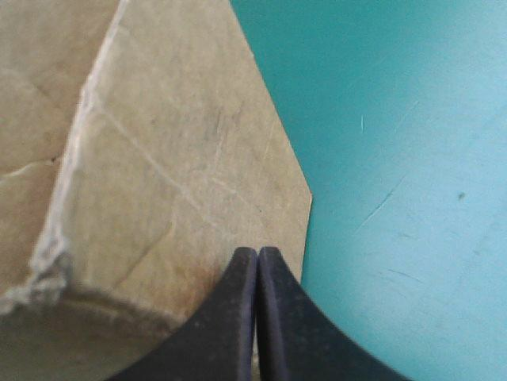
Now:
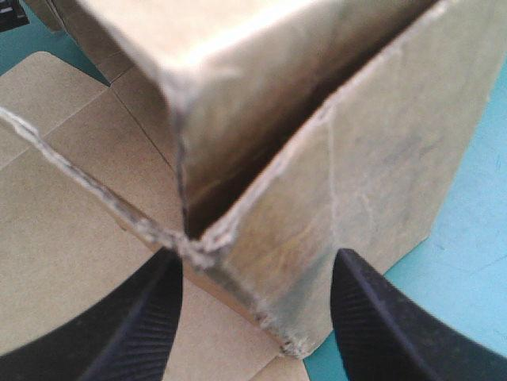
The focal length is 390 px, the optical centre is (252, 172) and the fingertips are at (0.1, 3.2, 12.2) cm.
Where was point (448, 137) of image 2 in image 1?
[247, 99]
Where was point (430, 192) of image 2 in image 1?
[277, 155]
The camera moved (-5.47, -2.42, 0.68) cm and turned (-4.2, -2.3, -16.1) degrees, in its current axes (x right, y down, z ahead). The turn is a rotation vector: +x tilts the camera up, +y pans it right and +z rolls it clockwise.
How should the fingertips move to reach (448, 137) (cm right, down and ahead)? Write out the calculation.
In image 1: (247, 99)
Lens distortion: small
Without the rotation = (247, 99) rotated by (4.2, 2.3, 16.1) degrees = (287, 73)
Parallax in x = 287 − 448 = -161 px
Pixels from centre = 287 − 252 = 35 px
Depth = (focal length × move right − pixels from centre × move ahead) / parallax = (390 × (-5.47) − 35 × 0.68) / (-161) = (-2133.3 − 23.8) / (-161) = -2157.1 / (-161) = 13.4 cm
Right of the camera = (x − centre x) × depth / focal length = (448 − 252) × 13.4 / 390 = 6.7 cm
Down from the camera = (y − centre y) × depth / focal length = (137 − 172) × 13.4 / 390 = -1.2 cm
From the fingertips = (right, down, depth) − fingertips = (6.7, -1.2, 13.4) − (0.1, 3.2, 12.2) = (6.6, -4.4, 1.2) cm
Between the fingers? no
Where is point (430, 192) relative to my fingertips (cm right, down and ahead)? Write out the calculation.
In image 1: (277, 155)
Lens distortion: small
Without the rotation = (277, 155) rotated by (4.2, 2.3, 16.1) degrees = (301, 136)
Parallax in x = 301 − 430 = -129 px
Pixels from centre = 301 − 252 = 49 px
Depth = (focal length × move right − pixels from centre × move ahead) / parallax = (390 × (-5.47) − 49 × 0.68) / (-129) = (-2133.3 − 33.32) / (-129) = -2166.62 / (-129) = 16.8 cm
Right of the camera = (x − centre x) × depth / focal length = (430 − 252) × 16.8 / 390 = 7.7 cm
Down from the camera = (y − centre y) × depth / focal length = (192 − 172) × 16.8 / 390 = 0.9 cm
From the fingertips = (right, down, depth) − fingertips = (7.7, 0.9, 16.8) − (0.1, 3.2, 12.2) = (7.6, -2.3, 4.6) cm
Between the fingers? no
